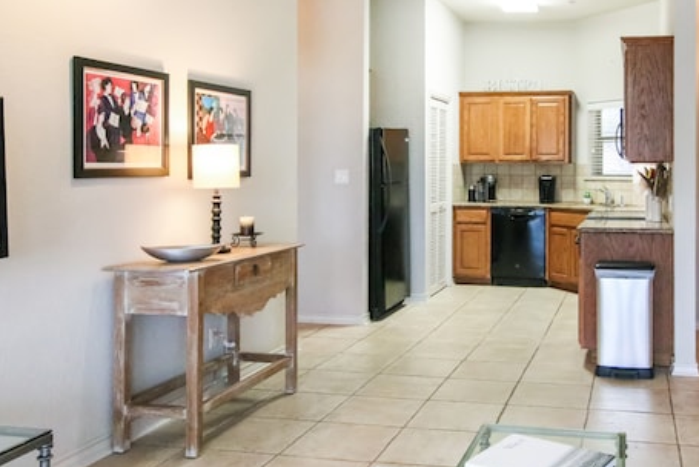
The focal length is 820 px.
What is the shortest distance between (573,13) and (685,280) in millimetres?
4400

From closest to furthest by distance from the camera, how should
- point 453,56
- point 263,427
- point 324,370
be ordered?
point 263,427, point 324,370, point 453,56

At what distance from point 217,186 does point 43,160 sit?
2.98 feet

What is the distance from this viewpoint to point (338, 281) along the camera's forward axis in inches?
262

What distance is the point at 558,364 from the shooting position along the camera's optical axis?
5.18m

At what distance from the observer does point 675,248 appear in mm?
4849

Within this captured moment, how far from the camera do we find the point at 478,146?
8.83 meters

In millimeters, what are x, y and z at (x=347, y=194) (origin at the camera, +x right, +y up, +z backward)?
(-11, 314, -6570)

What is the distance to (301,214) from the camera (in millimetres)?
6684

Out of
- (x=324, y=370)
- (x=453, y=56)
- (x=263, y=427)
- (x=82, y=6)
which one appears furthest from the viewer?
(x=453, y=56)

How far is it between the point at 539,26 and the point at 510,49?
40cm

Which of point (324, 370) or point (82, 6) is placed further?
point (324, 370)

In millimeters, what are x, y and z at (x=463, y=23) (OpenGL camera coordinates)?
(1262, 2332, -8986)

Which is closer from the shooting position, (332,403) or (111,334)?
(111,334)

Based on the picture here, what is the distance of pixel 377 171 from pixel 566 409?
2889 millimetres

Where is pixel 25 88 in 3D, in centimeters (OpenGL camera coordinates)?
(-121, 55, -314)

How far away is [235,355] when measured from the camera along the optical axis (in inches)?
180

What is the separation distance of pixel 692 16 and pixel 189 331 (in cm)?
344

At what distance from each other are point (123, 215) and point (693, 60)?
3367 mm

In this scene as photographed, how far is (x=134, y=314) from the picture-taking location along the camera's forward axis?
3698 millimetres

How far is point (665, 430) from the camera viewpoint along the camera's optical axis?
382 centimetres

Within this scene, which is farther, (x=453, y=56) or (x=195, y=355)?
(x=453, y=56)

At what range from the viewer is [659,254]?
490 cm
